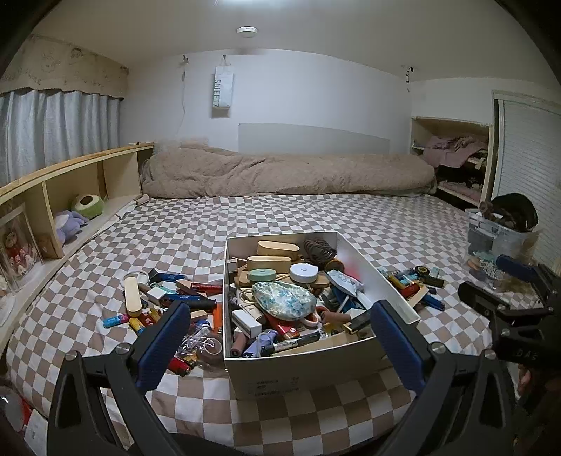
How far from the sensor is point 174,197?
1.031 meters

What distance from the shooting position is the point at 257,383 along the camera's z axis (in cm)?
22.4

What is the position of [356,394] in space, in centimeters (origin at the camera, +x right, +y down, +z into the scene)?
(11.8, 23.1, 25.0)

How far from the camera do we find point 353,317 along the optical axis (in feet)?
0.976

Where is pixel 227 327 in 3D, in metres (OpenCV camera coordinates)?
(-0.070, 0.118, 0.274)

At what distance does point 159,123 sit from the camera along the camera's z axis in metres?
1.139

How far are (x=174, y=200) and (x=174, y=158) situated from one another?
0.245 metres

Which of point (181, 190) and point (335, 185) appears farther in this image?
point (335, 185)

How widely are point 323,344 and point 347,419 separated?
12.6cm

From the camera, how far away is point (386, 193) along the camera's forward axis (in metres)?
1.215

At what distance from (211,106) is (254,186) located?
654 mm

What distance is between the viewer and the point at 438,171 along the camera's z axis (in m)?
1.294

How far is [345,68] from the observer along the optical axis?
1136 millimetres

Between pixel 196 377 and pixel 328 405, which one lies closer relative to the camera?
pixel 328 405

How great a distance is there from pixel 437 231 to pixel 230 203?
3.258 feet

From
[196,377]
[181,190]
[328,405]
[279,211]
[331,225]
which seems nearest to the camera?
[328,405]

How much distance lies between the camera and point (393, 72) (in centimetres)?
115.9

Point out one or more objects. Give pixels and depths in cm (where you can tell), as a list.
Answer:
- rolled beige duvet (288, 172): 117.2 cm
- white cardboard box (311, 365): 22.0 cm
- wooden shelf (70, 182)
